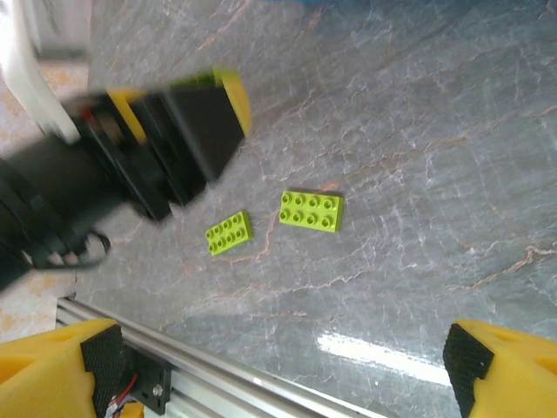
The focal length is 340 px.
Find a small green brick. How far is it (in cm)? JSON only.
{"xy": [310, 211], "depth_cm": 31.7}
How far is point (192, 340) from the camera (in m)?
0.429
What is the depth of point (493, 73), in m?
0.238
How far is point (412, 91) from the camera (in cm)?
27.4
